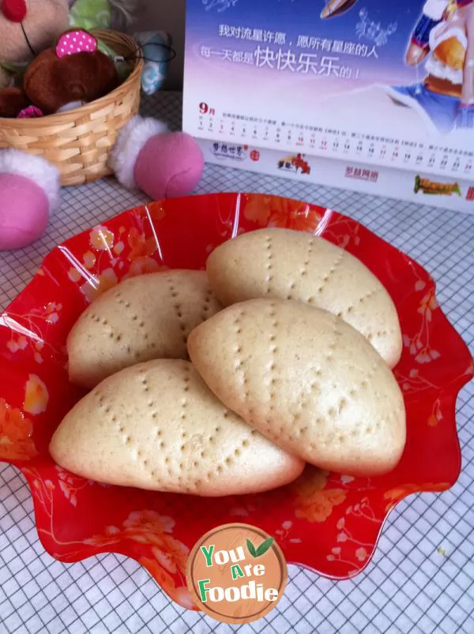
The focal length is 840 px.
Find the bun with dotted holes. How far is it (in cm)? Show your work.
Location: (168, 436)
Edge pixels: (66, 417), (303, 464)
Size in the image = sqrt((303 - 66)**2 + (464 - 417)**2) = 242 px
True size ~ 12.4 cm
Depth = focal length * true size / size in the image = 840 * 12.4 / 242 = 43.0 cm
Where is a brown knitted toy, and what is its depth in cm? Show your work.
Location: (69, 73)
Edge pixels: (25, 94), (107, 56)
Size in the image = sqrt((107 - 25)**2 + (94 - 56)**2) = 90 px
True size ~ 6.1 cm
Depth = focal length * true size / size in the image = 840 * 6.1 / 90 = 56.9 cm
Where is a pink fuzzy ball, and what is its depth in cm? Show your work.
Location: (169, 166)
Edge pixels: (141, 188), (197, 144)
Size in the image = sqrt((197 - 141)**2 + (188 - 144)**2) = 71 px
True size ~ 5.0 cm
Depth = focal length * true size / size in the image = 840 * 5.0 / 71 = 59.2 cm
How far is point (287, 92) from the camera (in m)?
0.569
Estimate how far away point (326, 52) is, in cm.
54.8
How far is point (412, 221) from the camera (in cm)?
60.9
